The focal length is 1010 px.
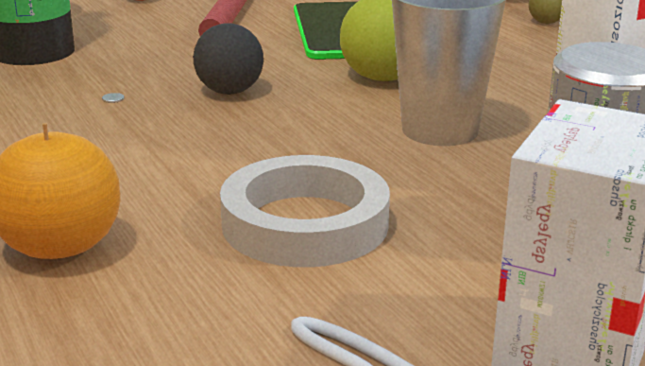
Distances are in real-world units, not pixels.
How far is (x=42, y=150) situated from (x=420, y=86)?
288mm

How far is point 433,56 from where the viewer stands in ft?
2.372

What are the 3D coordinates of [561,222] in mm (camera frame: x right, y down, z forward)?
(109, 18, 459)

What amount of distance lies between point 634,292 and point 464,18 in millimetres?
302

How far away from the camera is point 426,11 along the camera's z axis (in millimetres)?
707

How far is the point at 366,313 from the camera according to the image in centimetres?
56.0

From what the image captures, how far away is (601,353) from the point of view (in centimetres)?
47.6

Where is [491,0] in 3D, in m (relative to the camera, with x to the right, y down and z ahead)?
(0.127, -0.137, 0.757)

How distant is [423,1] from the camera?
30.59 inches

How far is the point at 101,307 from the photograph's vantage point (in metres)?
0.563

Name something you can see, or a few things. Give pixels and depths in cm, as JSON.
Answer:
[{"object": "box", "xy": [585, 249], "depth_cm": 45.8}, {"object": "cup", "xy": [445, 56], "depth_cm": 72.1}]

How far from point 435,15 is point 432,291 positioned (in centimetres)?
22.0

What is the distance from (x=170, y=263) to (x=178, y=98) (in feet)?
0.878

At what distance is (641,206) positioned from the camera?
1.435 feet

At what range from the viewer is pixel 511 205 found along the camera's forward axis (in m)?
0.467
